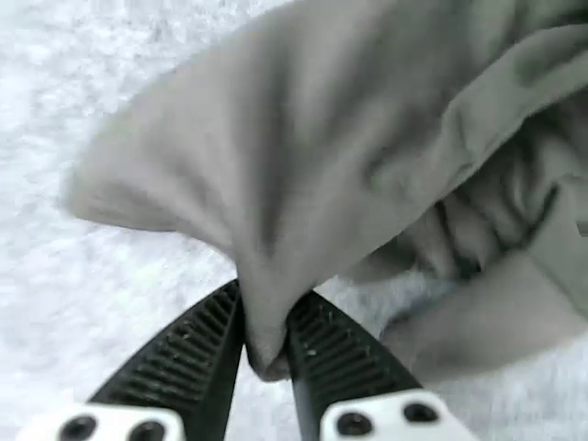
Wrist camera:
Query: So how far away from us is point <199, 288> in this picture?
Result: 22 centimeters
Query: Tell me how far it is between point <207, 365> and point <388, 319>.
Result: 15 centimeters
Query: Which one is deeper in the image, point <130, 70> or point <454, 401>?
Result: Point <454, 401>
Query: Now find how far point <454, 401> is from point <242, 21>.
Result: 24 centimeters
